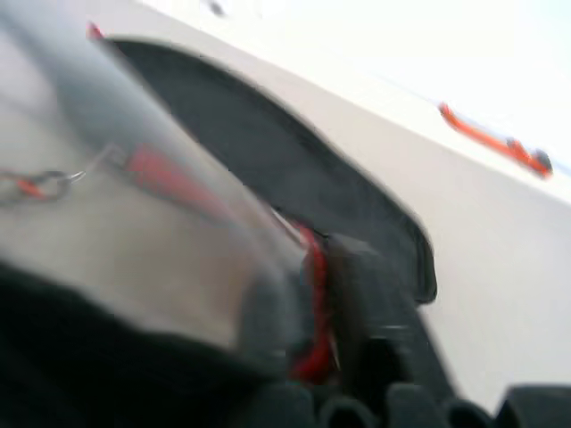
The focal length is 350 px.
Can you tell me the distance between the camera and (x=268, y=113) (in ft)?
1.001

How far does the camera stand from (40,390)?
2.66 inches

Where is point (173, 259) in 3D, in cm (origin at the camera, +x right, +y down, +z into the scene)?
(-5.3, 2.1, 16.8)

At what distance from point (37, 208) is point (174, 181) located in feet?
0.219

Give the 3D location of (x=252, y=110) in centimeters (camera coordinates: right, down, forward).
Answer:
(-2.7, -9.2, 30.2)

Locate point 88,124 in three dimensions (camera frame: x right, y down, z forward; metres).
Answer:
(-0.116, -0.055, 0.207)

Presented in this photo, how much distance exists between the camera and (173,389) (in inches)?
2.46

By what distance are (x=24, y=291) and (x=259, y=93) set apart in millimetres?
270

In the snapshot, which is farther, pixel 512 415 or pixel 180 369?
pixel 180 369

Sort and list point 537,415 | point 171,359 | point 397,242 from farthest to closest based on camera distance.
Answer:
1. point 397,242
2. point 171,359
3. point 537,415

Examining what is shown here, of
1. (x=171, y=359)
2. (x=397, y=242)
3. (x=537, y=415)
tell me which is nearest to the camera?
(x=537, y=415)

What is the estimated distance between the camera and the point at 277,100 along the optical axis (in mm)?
332

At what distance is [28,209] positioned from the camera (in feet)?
0.558

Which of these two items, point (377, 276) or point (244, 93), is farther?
point (244, 93)

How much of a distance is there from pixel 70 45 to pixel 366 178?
0.228 metres

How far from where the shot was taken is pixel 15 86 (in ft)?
0.687

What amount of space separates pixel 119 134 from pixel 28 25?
10.7 cm

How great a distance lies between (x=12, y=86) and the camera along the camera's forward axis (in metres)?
0.209

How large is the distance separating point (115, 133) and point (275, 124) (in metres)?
0.134

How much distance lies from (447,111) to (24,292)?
62.8 centimetres

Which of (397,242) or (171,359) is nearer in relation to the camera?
(171,359)

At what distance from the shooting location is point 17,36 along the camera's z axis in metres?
0.217

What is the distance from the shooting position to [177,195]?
0.596 ft
